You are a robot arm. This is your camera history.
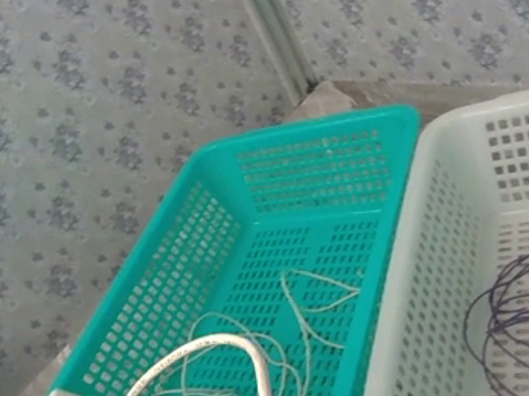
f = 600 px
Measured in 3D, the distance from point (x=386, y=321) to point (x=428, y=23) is 46.7 centimetres.
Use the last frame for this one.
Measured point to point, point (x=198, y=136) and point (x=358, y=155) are 32.0 centimetres apart.
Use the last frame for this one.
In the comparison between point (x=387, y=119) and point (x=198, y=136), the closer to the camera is point (x=387, y=119).
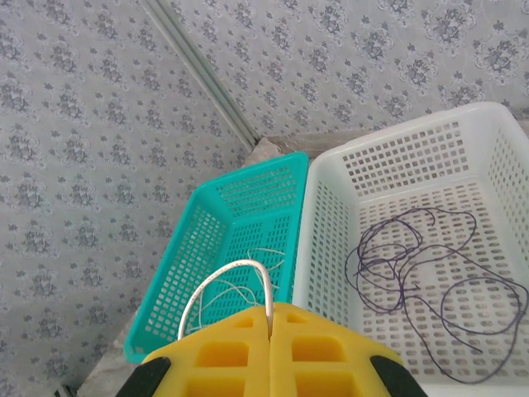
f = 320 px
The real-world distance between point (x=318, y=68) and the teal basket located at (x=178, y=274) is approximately 47.6 centimetres.
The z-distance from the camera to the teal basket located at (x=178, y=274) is 56.1 centimetres.
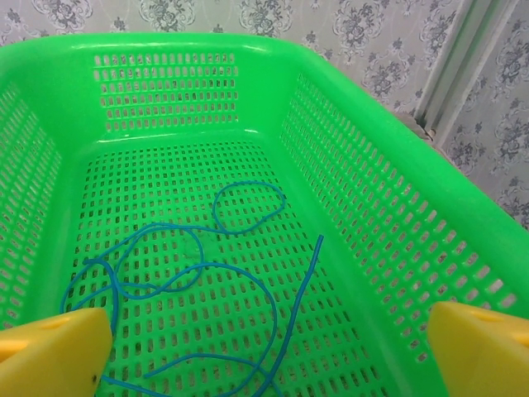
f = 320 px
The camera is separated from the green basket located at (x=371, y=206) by 21.1 centimetres.
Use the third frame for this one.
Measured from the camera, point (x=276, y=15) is 38.5 centimetres away.
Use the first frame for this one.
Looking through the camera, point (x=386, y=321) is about 37.8 centimetres away.
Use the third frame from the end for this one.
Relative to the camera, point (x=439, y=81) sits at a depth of 77.7 centimetres.
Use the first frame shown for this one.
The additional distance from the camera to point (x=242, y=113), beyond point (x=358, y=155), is 30.0 centimetres.
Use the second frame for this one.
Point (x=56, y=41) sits 59.7 centimetres from the camera.
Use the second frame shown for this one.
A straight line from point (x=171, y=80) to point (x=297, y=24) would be 33.6 centimetres long.
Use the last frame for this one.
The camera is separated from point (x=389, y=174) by 19.6 centimetres.
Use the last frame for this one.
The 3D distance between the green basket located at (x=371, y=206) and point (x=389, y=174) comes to 2.5 centimetres.
